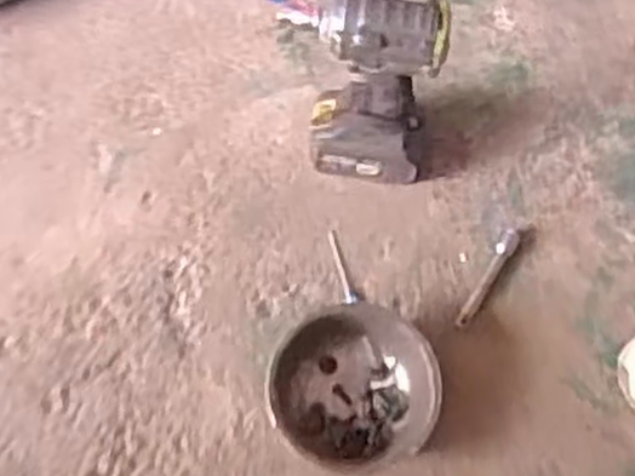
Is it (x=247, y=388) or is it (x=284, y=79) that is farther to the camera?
(x=284, y=79)

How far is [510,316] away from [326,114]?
0.29 m

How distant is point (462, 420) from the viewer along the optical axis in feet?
3.17

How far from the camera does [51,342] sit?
99.3 centimetres

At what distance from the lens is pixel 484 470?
95.2cm

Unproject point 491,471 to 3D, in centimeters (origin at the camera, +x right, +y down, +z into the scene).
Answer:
(17.6, 23.6, 95.2)

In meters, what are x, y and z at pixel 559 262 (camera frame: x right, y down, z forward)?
(0.267, 0.027, 1.042)

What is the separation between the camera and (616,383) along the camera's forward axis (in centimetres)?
99.3

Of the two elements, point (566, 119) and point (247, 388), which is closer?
point (247, 388)

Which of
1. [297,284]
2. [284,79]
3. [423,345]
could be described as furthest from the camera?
[284,79]

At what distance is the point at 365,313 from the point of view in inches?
37.89

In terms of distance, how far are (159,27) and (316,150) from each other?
0.27 m

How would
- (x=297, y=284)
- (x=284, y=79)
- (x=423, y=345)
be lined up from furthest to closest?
(x=284, y=79), (x=297, y=284), (x=423, y=345)

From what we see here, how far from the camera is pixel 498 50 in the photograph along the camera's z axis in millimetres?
1167

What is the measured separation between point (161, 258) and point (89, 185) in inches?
4.80

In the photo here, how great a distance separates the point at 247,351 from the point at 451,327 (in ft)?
0.71

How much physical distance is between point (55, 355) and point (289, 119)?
0.38 m

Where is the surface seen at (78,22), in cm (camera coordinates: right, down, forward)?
(-28.4, -25.6, 113.6)

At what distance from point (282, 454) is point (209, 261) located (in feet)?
0.75

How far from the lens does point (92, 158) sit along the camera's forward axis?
1.08 m

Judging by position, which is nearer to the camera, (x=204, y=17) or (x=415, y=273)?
(x=415, y=273)

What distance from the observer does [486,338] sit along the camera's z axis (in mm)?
1007

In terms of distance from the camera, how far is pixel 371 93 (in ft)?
3.27
